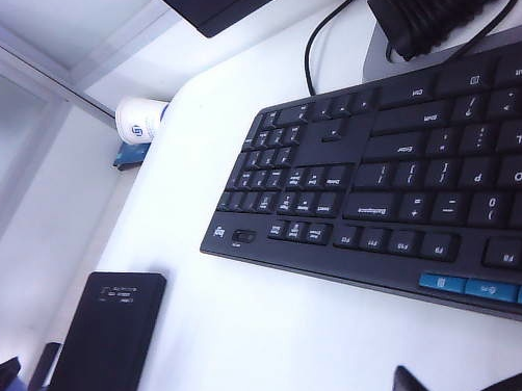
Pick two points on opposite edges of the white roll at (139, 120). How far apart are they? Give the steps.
True span ~ 6.7 cm
Edges: (136, 143), (143, 99)
Apparent span = sqrt((143 - 136)**2 + (143 - 99)**2) = 45 px
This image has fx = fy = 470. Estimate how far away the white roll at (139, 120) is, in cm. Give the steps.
Depth = focal length * true span / apparent span = 470 * 6.7 / 45 = 70.0 cm
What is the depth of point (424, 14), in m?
0.31
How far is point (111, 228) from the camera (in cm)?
75.5
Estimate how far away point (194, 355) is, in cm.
36.0
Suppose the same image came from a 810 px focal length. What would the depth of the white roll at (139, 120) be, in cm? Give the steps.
Depth = focal length * true span / apparent span = 810 * 6.7 / 45 = 120.6 cm
